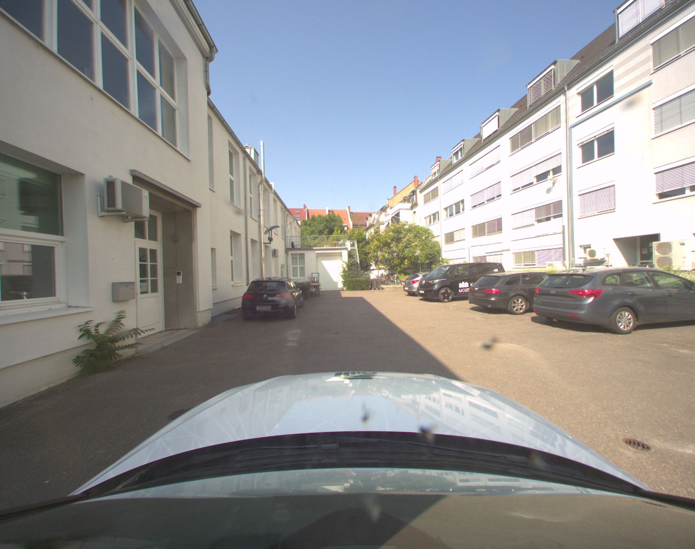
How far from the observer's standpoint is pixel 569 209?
1647 cm

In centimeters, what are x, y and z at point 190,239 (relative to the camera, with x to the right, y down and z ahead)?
(-455, -93, 730)

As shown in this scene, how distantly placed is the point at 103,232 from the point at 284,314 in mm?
5380

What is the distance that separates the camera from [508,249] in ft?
70.4

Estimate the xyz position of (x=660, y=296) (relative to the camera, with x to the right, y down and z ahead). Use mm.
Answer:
(7076, 523, 5975)

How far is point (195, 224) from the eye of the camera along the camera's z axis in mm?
7454

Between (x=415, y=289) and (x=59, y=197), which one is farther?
(x=415, y=289)

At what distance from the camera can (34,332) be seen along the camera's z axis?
3.36m

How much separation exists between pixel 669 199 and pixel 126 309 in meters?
20.6

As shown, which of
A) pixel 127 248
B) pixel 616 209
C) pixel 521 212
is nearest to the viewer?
pixel 127 248

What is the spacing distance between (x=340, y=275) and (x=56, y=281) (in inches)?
829

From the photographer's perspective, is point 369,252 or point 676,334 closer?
point 676,334

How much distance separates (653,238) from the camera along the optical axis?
14.7 m

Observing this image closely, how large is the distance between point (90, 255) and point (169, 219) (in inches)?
133

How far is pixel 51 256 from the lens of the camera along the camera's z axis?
4.15 meters

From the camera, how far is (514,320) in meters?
7.80

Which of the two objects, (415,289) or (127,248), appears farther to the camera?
(415,289)

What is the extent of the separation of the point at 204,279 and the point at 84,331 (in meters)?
3.84

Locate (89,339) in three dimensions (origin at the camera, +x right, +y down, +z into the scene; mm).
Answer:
(-4159, 1043, 4108)

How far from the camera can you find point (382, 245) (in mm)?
31472

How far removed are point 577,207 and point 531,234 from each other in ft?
12.3

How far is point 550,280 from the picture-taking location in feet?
22.8

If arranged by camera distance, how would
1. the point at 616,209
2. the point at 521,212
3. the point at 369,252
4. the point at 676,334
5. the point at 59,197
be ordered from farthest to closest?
the point at 369,252, the point at 521,212, the point at 616,209, the point at 676,334, the point at 59,197
